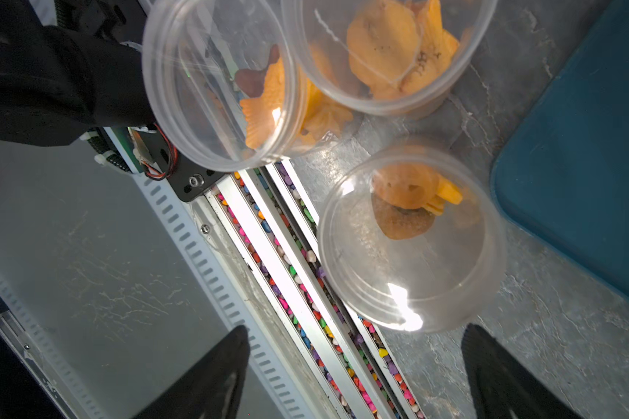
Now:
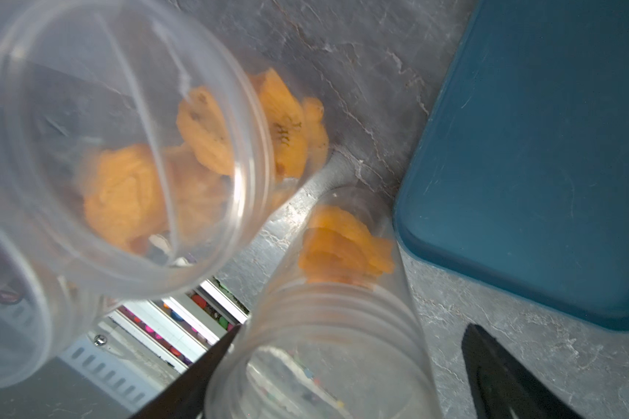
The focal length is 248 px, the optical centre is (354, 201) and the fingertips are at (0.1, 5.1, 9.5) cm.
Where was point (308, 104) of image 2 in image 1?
[450, 37]
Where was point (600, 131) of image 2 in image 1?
out of view
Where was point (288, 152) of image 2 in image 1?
[416, 80]
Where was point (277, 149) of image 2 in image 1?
[410, 75]
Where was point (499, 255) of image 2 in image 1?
[592, 237]
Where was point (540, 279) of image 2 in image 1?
out of view
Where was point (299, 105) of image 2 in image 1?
[444, 35]
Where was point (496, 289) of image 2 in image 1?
[582, 269]
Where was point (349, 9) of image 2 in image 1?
out of view
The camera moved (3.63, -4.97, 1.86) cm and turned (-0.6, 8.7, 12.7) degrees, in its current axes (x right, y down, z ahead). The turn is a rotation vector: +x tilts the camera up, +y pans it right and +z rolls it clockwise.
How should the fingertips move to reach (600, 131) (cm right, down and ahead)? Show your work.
Same point in image 1: out of view, so can't triangulate
Estimated depth ≈ 15.9 cm
Right of the camera ≈ 15.8 cm
Down from the camera ≈ -4.2 cm
From the fingertips = (right, down, depth) - fingertips = (15.8, -4.2, 15.9) - (0.1, 5.1, 9.5) = (15.7, -9.3, 6.4) cm
Between the fingers? no
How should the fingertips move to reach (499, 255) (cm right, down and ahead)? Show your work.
Same point in image 1: (592, 237)
Lens distortion: small
Without the rotation = (592, 237) rotated by (0.6, -8.7, -12.7) degrees = (530, 187)
Disparity in y = 187 - 255 = -68 px
Pixels from centre = 187 - 201 = -14 px
Depth = (focal length · move down - pixels from centre · move ahead) / disparity = (248 · (-4.97) - (-14) · 1.86) / (-68) = (-1232.56 - (-26.04)) / (-68) = -1206.52 / (-68) = 17.7 cm
Right of the camera ≈ 10.4 cm
Down from the camera ≈ 3.6 cm
From the fingertips = (right, down, depth) - fingertips = (10.4, 3.6, 17.7) - (0.1, 5.1, 9.5) = (10.3, -1.5, 8.2) cm
Between the fingers? no
